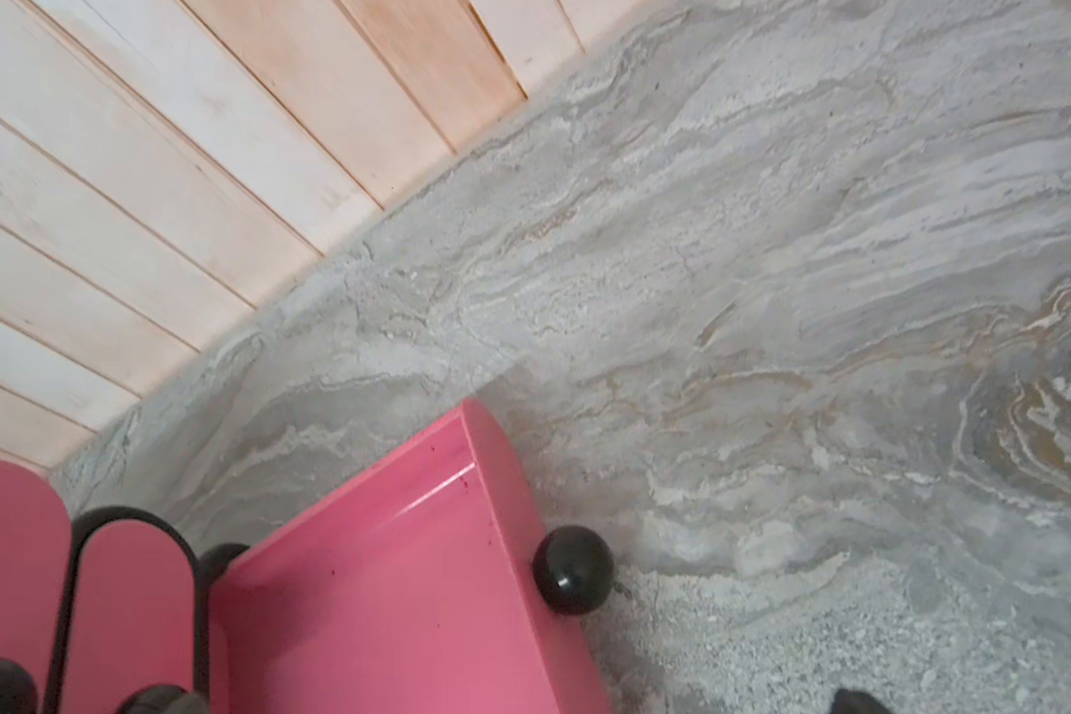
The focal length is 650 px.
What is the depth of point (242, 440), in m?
0.460
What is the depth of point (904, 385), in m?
0.240
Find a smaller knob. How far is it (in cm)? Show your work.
Position in the image: (575, 567)
Opposite edges: (533, 570), (614, 570)
Size in the image = 614 − 533 = 81 px
Physical size ≈ 3.1 cm
Depth = focal length × physical size / size in the image = 650 × 3.1 / 81 = 24.9 cm
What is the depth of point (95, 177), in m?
0.457
